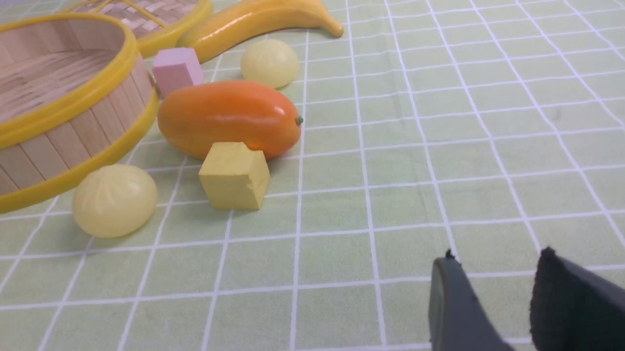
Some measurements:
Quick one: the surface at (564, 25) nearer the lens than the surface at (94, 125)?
No.
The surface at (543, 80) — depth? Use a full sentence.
Measured from the camera, the surface at (543, 80) is 38.2 cm away.
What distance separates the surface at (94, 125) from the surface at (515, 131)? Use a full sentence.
Taking depth into account, the surface at (94, 125) and the surface at (515, 131) are 32.5 cm apart.
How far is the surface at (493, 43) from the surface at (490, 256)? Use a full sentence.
The distance from the surface at (493, 43) to the surface at (490, 256) is 26.3 cm.
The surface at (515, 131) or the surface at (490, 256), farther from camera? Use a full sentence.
In this photo, of the surface at (515, 131) and the surface at (490, 256), the more distant one is the surface at (515, 131).
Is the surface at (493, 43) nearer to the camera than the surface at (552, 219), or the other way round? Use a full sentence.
Of the two, the surface at (552, 219) and the surface at (493, 43), the one nearest the camera is the surface at (552, 219).
